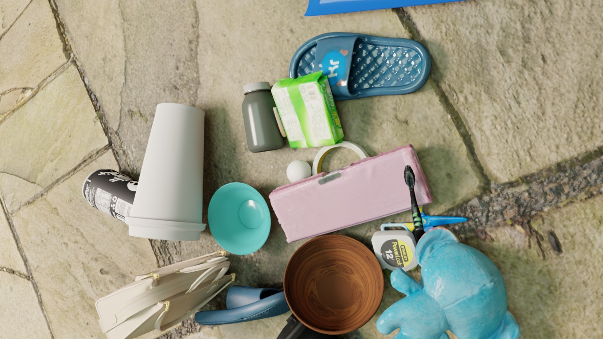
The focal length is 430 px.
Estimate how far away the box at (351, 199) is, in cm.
64.5
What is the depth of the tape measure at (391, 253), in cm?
64.3
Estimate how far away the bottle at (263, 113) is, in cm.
70.0
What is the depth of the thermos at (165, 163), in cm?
73.7
